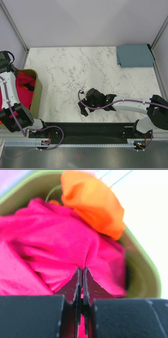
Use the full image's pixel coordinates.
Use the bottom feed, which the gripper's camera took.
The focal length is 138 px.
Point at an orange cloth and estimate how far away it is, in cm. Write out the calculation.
Pixel: (92, 203)
Endpoints: (81, 217), (107, 185)
Size in pixels = sqrt((107 - 81)**2 + (217 - 185)**2) = 41 px
Real size ~ 5.3 cm
Depth = focal length * real size / size in pixels = 138 * 5.3 / 41 = 17.8 cm
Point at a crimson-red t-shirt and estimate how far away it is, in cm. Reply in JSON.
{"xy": [37, 243], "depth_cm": 18.2}
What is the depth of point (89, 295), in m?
0.08
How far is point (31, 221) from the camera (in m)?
0.19
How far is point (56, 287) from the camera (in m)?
0.17
